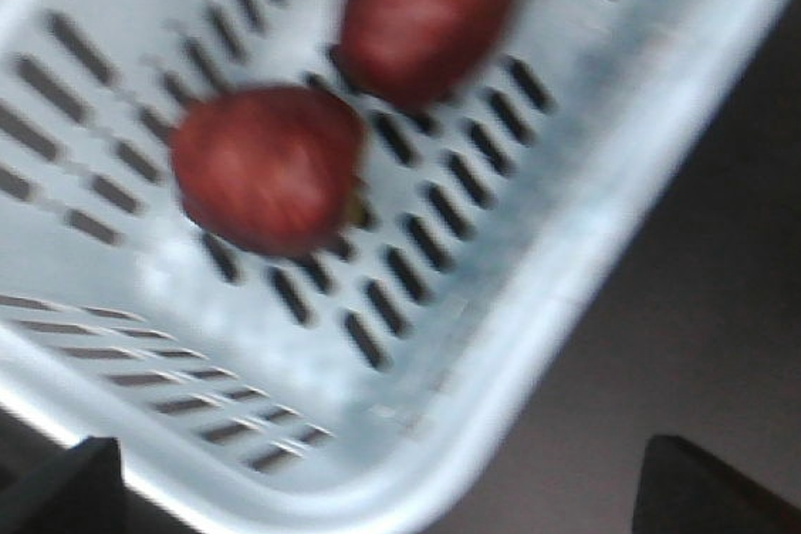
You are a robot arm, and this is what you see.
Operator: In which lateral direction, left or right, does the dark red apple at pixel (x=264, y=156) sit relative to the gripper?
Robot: left
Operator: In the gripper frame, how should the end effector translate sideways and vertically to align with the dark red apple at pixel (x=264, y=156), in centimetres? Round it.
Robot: 5 left; 3 up
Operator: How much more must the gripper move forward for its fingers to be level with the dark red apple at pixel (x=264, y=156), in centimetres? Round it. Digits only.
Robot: 18
